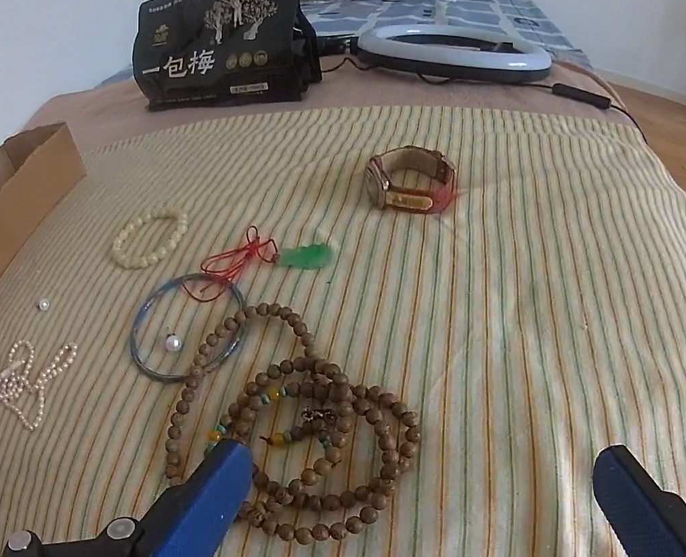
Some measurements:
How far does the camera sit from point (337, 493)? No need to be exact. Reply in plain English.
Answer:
Seen from the camera, point (337, 493) lies at a depth of 15 centimetres.
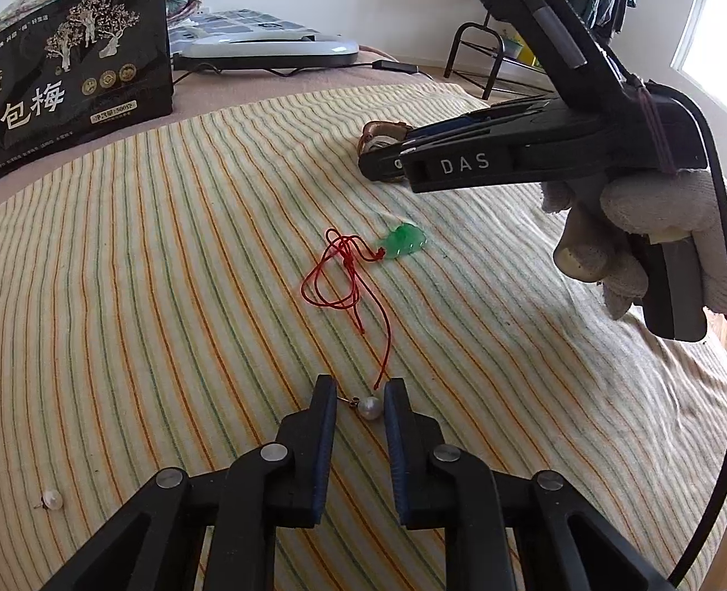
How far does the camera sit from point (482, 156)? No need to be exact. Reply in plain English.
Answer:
Seen from the camera, point (482, 156) lies at a depth of 11 centimetres.
